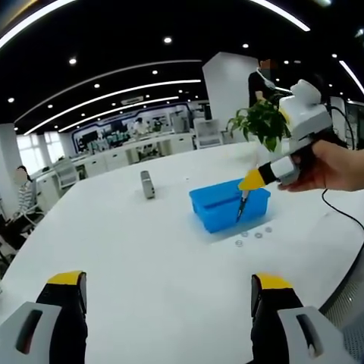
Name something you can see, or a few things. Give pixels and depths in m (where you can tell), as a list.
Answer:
- white table (147, 265): 0.255 m
- blue container (226, 203)

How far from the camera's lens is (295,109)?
15.6 cm

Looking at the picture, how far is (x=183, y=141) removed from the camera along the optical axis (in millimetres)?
2824

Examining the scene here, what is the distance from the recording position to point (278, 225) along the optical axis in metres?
0.295

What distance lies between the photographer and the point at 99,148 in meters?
4.733

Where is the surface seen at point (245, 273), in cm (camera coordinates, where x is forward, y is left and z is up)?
(20.9, -10.4, -14.1)

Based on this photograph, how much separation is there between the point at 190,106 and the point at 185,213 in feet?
17.566

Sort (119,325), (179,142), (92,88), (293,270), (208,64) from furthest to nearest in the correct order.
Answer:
(92,88) > (208,64) > (179,142) > (293,270) > (119,325)

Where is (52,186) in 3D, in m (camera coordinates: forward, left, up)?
(2.296, 2.442, -0.010)

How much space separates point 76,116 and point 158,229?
19.042 feet

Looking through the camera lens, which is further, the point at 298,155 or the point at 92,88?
the point at 92,88

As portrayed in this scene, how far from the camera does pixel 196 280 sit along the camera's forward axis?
21.5 centimetres

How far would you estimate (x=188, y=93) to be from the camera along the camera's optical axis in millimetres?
4910

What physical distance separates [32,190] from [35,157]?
13.312 ft

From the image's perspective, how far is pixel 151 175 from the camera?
0.776m

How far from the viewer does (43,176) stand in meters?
2.311

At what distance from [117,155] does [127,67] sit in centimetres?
217.0

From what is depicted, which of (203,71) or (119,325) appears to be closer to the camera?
(119,325)
